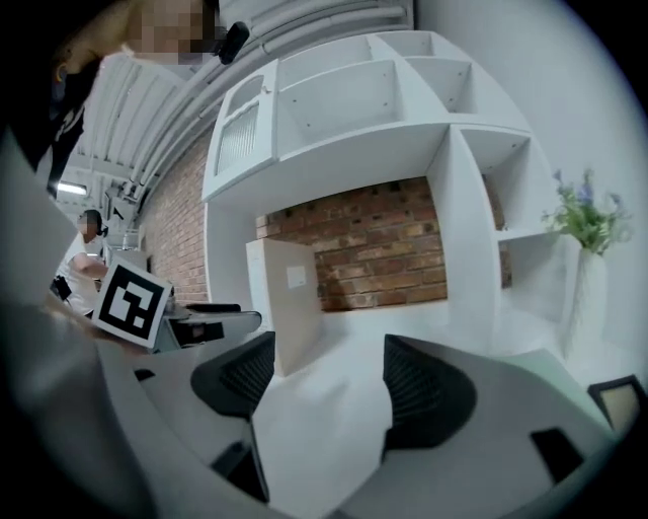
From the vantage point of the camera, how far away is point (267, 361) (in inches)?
3.13

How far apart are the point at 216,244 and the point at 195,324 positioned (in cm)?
39.8

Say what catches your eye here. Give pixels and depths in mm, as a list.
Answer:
- box [288,303]: 360 mm

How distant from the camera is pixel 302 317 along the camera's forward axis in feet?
1.335

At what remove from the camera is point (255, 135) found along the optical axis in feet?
1.075

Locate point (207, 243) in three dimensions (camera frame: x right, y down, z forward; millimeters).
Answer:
(-374, -51, 400)

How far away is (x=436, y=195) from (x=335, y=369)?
1.821ft

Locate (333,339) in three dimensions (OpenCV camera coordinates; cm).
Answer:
(1.9, 26.3, 47.8)

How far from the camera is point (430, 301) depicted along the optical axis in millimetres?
484

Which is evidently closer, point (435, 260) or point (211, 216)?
point (211, 216)

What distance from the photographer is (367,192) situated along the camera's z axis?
1.821 ft

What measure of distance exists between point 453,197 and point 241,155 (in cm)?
57.5

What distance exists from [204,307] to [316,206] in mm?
538

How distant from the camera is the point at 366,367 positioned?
30.6 cm

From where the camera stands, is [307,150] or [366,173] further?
[366,173]

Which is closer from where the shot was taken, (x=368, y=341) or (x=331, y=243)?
(x=368, y=341)

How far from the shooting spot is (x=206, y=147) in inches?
36.80

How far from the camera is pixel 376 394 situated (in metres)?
0.217
